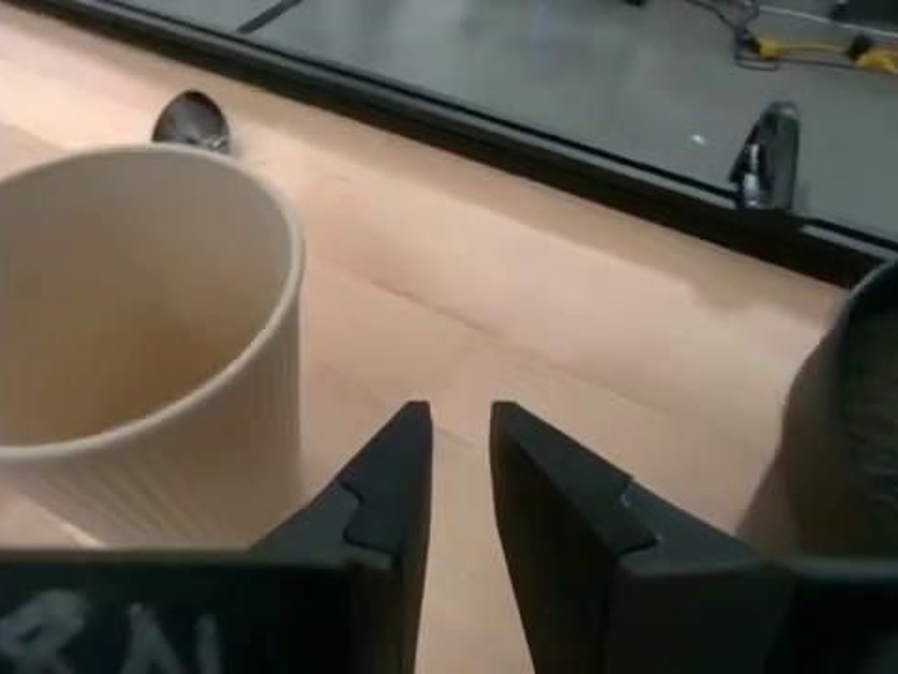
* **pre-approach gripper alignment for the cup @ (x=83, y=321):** Left 93 millimetres and up 3 millimetres.
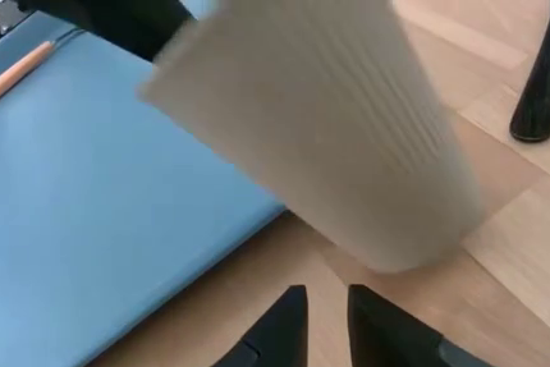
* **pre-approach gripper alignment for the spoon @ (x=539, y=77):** Right 100 millimetres and up 54 millimetres.
